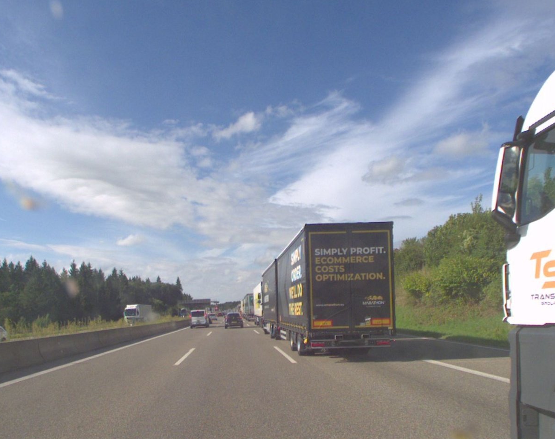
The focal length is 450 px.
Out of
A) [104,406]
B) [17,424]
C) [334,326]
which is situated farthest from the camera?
[334,326]

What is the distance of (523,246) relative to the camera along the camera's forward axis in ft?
13.6

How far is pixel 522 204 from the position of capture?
4.36m

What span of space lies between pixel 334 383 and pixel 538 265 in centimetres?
600

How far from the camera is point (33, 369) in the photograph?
1213 cm

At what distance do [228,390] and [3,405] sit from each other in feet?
13.4

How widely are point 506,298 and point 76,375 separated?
1029 centimetres

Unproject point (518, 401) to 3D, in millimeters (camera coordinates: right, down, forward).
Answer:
(2121, 1604, 4028)

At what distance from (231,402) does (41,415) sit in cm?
304

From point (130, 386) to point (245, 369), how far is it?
10.8 feet

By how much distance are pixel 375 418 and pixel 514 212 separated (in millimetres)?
3287

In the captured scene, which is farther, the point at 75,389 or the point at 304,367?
the point at 304,367

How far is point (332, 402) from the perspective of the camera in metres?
7.17

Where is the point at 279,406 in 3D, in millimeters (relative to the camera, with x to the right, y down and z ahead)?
(30, 2957, 6896)

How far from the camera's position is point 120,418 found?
19.7ft

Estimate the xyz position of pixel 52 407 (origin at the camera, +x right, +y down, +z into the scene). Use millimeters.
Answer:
(-3770, 3059, 6740)

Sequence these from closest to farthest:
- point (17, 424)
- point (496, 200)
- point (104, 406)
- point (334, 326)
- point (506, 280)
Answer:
point (496, 200), point (506, 280), point (17, 424), point (104, 406), point (334, 326)

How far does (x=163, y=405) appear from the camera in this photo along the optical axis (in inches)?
274

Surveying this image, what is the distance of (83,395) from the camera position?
792 cm

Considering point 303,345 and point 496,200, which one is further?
point 303,345

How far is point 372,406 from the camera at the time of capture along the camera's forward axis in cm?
685

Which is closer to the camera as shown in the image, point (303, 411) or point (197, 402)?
point (303, 411)

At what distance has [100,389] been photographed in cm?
847
